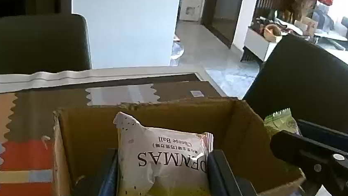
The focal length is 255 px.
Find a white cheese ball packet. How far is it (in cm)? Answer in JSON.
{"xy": [163, 162], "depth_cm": 10.8}
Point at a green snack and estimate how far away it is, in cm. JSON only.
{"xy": [281, 123], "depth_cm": 15.8}
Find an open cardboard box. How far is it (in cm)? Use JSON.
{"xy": [250, 125], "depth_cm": 30.6}
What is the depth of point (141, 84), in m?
0.612
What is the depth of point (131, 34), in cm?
140.9
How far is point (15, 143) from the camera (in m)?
0.392
